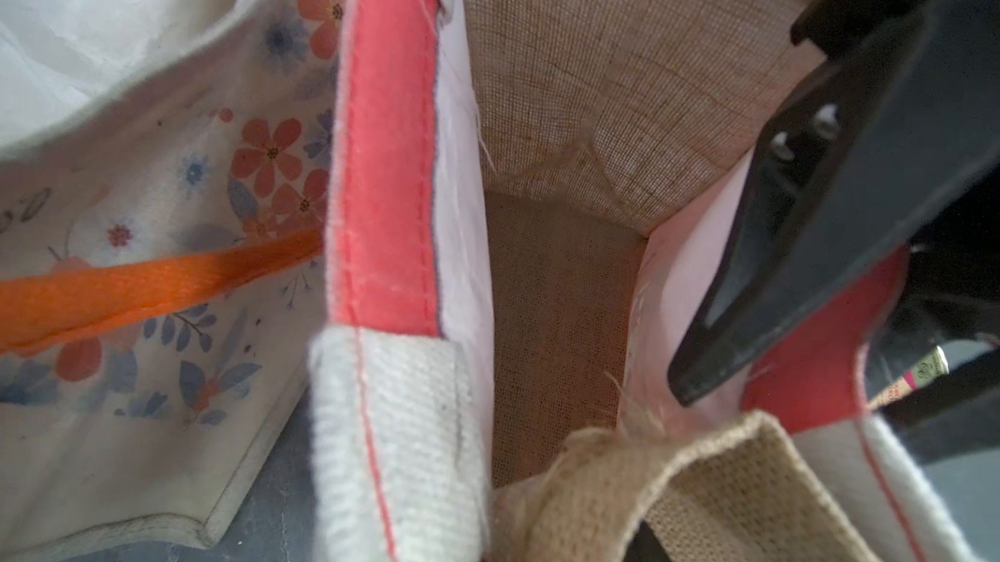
### Which ways, and how much each, should the gripper shift so its fingertips land on the canvas bag @ (628, 61)?
(A) left 3.5 cm, down 9.7 cm and forward 15.7 cm
(B) right 3.5 cm, up 9.7 cm and forward 15.7 cm
(C) left 3.5 cm, up 9.7 cm and forward 15.7 cm
(D) right 3.5 cm, down 9.7 cm and forward 15.7 cm
(B) right 3.5 cm, up 9.7 cm and forward 15.7 cm

